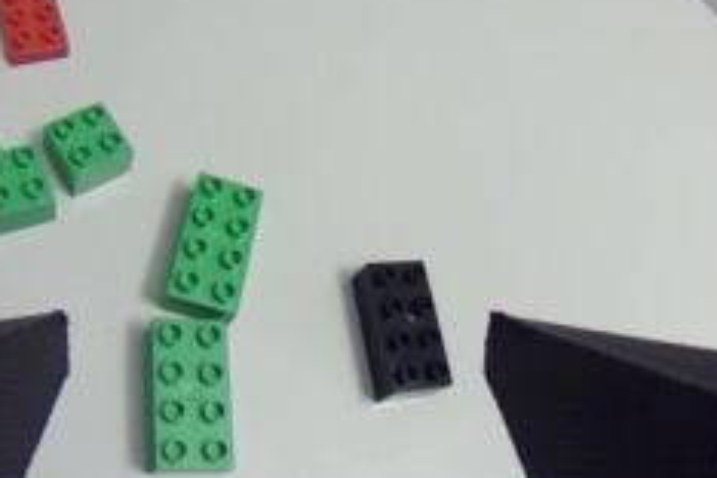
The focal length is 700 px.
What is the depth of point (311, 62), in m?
0.40
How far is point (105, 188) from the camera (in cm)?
32.0
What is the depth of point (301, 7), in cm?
42.4
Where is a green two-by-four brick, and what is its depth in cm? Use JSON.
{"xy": [194, 445], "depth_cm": 25.2}
